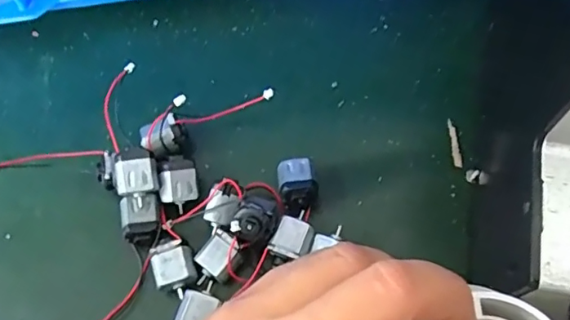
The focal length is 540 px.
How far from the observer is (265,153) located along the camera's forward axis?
292 millimetres

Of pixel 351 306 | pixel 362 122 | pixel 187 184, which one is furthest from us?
pixel 362 122

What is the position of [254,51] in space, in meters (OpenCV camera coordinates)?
(-0.018, -0.064, 0.319)

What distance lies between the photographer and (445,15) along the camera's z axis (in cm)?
31.8

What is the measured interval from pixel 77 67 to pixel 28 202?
85mm

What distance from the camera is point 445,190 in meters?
0.277

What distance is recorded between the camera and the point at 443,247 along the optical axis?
26.6cm

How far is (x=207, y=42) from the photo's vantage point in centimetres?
32.0

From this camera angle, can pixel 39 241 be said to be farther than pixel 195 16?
No

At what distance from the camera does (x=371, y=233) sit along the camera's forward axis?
27.2 centimetres

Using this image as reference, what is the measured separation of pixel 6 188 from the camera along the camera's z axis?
0.952 feet

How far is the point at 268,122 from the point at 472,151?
0.364 ft

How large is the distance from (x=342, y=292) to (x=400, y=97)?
0.593 ft

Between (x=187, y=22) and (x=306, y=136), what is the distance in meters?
0.104

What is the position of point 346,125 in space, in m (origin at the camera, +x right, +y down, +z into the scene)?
(0.034, -0.019, 0.297)

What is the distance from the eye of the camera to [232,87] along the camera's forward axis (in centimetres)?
30.9

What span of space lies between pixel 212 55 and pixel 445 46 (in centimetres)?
13.7

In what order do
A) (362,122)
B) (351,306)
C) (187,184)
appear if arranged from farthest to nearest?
1. (362,122)
2. (187,184)
3. (351,306)

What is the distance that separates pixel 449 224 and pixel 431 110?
6.6 centimetres

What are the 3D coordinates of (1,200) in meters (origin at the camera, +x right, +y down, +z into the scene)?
(-0.153, 0.022, 0.288)

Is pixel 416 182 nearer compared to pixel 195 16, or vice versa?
pixel 416 182

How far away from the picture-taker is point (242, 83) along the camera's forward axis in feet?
1.017

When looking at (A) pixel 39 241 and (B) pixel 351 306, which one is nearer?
(B) pixel 351 306
